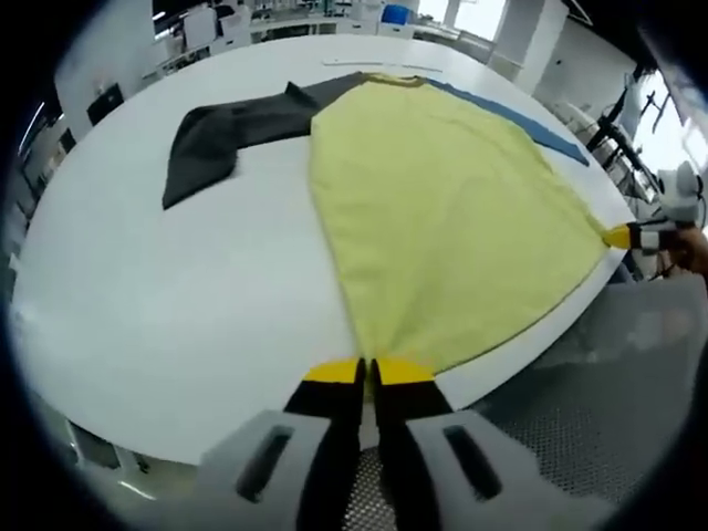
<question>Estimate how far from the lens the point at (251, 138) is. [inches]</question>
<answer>Close to 8.2 in.</answer>
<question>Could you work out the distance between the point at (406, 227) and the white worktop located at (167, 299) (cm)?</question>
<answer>About 19.3 cm, straight-line.</answer>
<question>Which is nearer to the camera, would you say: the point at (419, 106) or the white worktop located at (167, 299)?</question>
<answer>I'd say the white worktop located at (167, 299).</answer>
